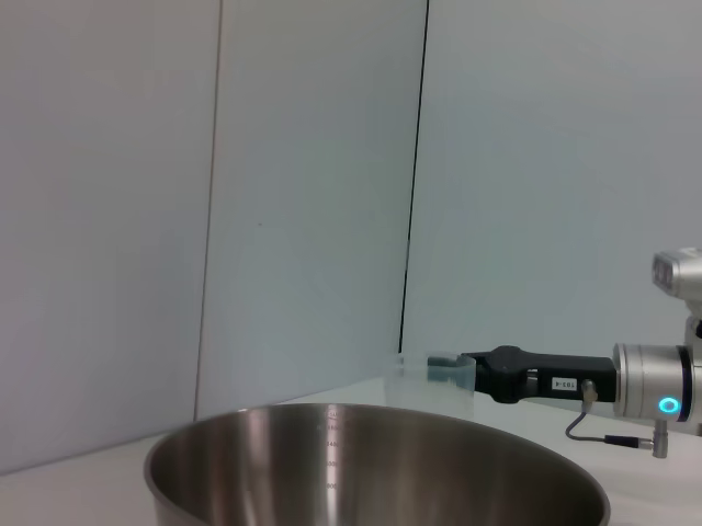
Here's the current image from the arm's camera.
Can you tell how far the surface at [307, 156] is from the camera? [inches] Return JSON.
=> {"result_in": 31}
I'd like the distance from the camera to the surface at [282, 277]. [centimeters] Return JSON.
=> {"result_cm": 76}
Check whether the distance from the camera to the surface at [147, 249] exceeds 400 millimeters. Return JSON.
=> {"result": true}
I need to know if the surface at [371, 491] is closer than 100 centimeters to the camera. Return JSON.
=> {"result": true}
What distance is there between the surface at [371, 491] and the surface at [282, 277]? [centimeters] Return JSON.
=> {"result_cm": 38}
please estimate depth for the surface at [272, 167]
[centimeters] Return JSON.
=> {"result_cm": 73}
